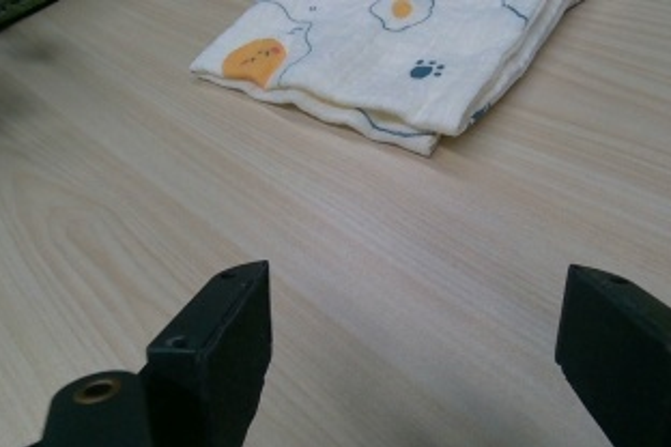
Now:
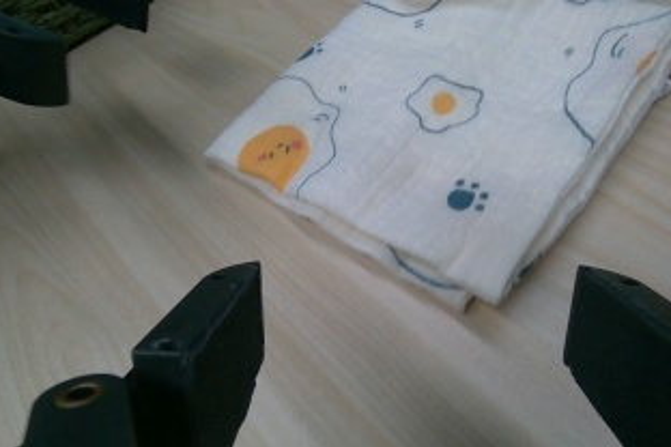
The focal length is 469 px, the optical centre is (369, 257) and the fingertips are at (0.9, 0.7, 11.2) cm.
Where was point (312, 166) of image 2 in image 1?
[292, 59]
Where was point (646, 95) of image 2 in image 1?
out of view
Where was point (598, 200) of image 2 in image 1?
[534, 72]
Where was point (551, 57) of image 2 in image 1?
out of view
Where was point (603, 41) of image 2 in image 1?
out of view
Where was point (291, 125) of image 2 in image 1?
[269, 38]
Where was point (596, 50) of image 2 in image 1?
out of view
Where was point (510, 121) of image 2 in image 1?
[458, 17]
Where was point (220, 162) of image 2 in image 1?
[205, 73]
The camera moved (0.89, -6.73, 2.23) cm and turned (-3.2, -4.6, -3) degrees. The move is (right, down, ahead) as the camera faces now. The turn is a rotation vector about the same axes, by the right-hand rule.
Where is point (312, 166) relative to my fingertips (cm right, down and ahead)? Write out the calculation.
Match in image 1: (292, 59)
Lens distortion: small
Without the rotation = (292, 59) rotated by (3.2, 4.6, 3) degrees = (340, 26)
Disparity in y = 26 - 166 = -140 px
Pixels from centre = 26 - 257 = -231 px
Depth = (focal length * move down - pixels from centre * move ahead) / disparity = (469 * (-6.73) - (-231) * 2.23) / (-140) = (-3156.37 - (-515.13)) / (-140) = -2641.24 / (-140) = 18.9 cm
Right of the camera = (x - centre x) * depth / focal length = (312 - 369) * 18.9 / 469 = -2.3 cm
Down from the camera = (y - centre y) * depth / focal length = (166 - 257) * 18.9 / 469 = -3.7 cm
Offset = (right, down, depth) - fingertips = (-2.3, -3.7, 18.9) - (0.9, 0.7, 11.2) = (-3.2, -4.4, 7.7) cm
Would closing now pinch that exact spot? no
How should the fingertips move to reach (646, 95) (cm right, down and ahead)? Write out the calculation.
Match in image 1: out of view, so can't triangulate
Depth by eye ~ 17.7 cm
Right of the camera ~ 10.6 cm
Down from the camera ~ -6.2 cm
Offset = (right, down, depth) - fingertips = (10.6, -6.2, 17.7) - (0.9, 0.7, 11.2) = (9.7, -6.9, 6.5) cm
Would closing now pinch that exact spot? no
